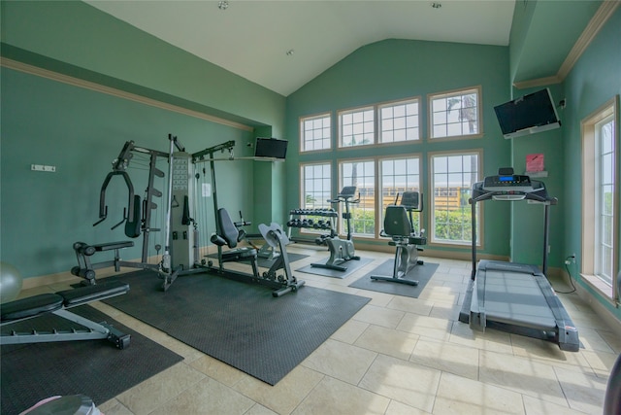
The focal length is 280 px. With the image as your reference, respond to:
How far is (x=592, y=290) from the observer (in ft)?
10.3

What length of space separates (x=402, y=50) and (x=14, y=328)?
764cm

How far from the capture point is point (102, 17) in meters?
4.16

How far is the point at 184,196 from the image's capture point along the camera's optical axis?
15.0 ft

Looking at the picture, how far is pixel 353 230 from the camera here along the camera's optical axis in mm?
6984

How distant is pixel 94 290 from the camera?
240cm

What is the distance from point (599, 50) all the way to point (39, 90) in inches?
279

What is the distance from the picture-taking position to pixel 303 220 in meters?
6.75

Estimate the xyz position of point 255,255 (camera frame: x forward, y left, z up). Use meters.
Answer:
(4.19, 0.82, -0.71)

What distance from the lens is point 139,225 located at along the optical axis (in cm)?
421

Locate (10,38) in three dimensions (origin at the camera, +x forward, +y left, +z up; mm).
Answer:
(3402, 3633, 2042)

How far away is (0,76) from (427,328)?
6139 millimetres

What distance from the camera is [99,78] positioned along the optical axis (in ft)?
14.3

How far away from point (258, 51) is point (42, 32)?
3.41 meters

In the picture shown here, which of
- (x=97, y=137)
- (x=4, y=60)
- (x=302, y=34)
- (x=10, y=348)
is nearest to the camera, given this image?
(x=10, y=348)

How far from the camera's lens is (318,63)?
6930 millimetres

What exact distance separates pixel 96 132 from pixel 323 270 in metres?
4.44

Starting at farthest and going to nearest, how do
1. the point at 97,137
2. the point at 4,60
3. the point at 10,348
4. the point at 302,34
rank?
the point at 302,34
the point at 97,137
the point at 4,60
the point at 10,348

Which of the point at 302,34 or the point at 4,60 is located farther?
the point at 302,34

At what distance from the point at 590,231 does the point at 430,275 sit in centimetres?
199

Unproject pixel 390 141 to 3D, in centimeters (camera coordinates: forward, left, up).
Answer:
(646, -184, 152)

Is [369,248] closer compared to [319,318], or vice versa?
[319,318]

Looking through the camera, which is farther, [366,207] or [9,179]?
[366,207]
